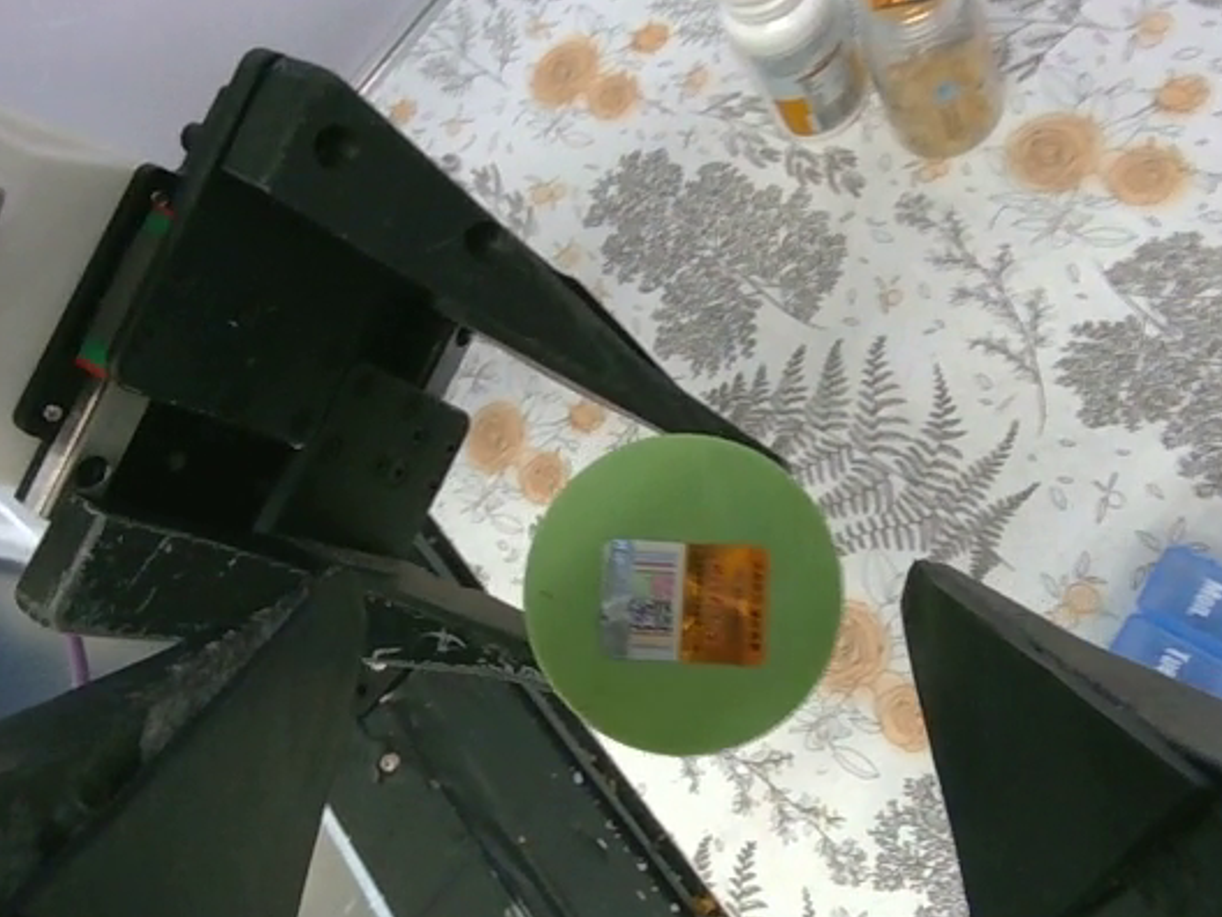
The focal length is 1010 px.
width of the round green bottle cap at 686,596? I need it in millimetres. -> 49 mm
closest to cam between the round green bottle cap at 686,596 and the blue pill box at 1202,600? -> the round green bottle cap
